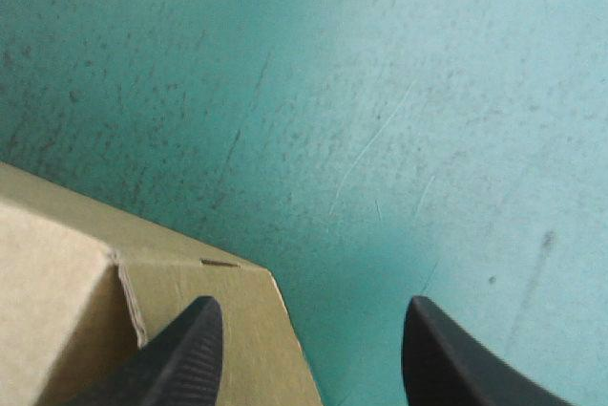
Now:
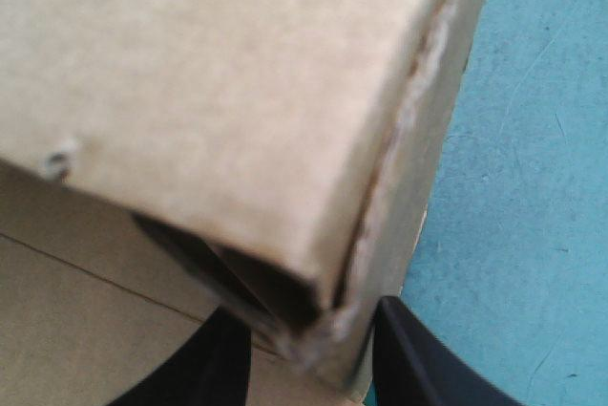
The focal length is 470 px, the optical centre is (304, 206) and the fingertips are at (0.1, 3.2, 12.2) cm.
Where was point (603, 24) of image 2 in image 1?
[427, 115]
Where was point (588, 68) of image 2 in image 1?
[408, 157]
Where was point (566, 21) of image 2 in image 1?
[396, 110]
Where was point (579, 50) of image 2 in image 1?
[403, 140]
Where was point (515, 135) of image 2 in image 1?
[342, 216]
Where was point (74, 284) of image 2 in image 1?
out of view
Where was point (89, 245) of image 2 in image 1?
out of view
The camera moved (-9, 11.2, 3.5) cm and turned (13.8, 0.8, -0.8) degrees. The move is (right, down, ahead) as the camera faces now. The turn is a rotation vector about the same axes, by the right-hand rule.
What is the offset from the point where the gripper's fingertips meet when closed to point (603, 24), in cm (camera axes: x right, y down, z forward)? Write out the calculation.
In image 1: (427, 115)
Lens distortion: small
Without the rotation = (427, 115) rotated by (-13.8, -0.8, 0.8) degrees = (418, 231)
Shift in y = 231 - 24 = 207 px
Pixels from centre = 231 - 206 = 25 px
Depth = (focal length * move down - pixels from centre * move ahead) / shift = (470 * 11.2 - 25 * 3.5) / 207 = (5264 - 87.5) / 207 = 5176.5 / 207 = 25.0 cm
Right of the camera = (x - centre x) * depth / focal length = (603 - 304) * 25.0 / 470 = 15.9 cm
Down from the camera = (y - centre y) * depth / focal length = (24 - 206) * 25.0 / 470 = -9.7 cm
From the fingertips = (right, down, depth) - fingertips = (15.9, -9.7, 25.0) - (0.1, 3.2, 12.2) = (15.8, -12.9, 12.8) cm
Between the fingers? no
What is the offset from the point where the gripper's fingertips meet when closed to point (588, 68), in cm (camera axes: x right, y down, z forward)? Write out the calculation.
In image 1: (408, 157)
Lens distortion: small
Without the rotation = (408, 157) rotated by (-13.8, -0.8, 0.8) degrees = (401, 272)
Shift in y = 272 - 68 = 204 px
Pixels from centre = 272 - 206 = 66 px
Depth = (focal length * move down - pixels from centre * move ahead) / shift = (470 * 11.2 - 66 * 3.5) / 204 = (5264 - 231) / 204 = 5033 / 204 = 24.7 cm
Right of the camera ≈ 14.7 cm
Down from the camera ≈ -7.2 cm
From the fingertips = (right, down, depth) - fingertips = (14.7, -7.2, 24.7) - (0.1, 3.2, 12.2) = (14.6, -10.4, 12.5) cm
Between the fingers? no
